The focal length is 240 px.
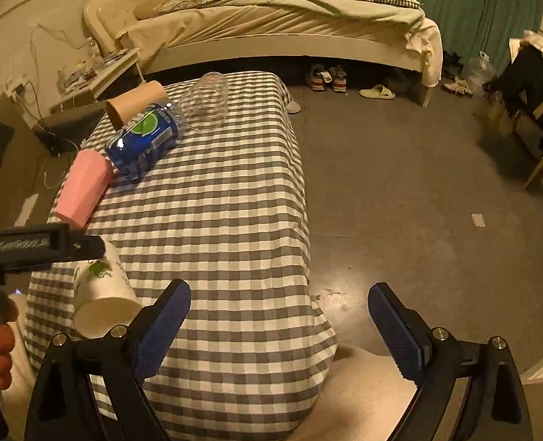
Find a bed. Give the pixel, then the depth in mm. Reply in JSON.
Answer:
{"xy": [280, 31], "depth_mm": 974}

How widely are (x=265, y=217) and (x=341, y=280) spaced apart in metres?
0.563

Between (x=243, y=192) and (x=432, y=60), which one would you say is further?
(x=432, y=60)

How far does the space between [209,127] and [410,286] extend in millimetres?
748

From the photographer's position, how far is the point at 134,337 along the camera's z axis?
0.065m

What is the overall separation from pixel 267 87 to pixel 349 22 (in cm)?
101.5

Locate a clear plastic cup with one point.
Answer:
[209, 99]

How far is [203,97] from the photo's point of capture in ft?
1.160

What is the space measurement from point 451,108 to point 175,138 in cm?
188.0

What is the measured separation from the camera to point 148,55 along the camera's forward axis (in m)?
1.035

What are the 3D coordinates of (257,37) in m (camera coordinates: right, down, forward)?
(-0.086, -0.980, 1.000)

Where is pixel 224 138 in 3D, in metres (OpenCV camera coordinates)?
(-0.066, -0.113, 0.314)

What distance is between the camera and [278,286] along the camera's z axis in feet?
0.676

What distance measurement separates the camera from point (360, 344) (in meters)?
0.609

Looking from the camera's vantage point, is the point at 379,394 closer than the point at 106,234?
Yes

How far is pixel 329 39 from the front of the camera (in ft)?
3.191

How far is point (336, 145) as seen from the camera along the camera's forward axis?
1.031 meters

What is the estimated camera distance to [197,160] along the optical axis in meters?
0.296

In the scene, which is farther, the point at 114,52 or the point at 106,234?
the point at 114,52
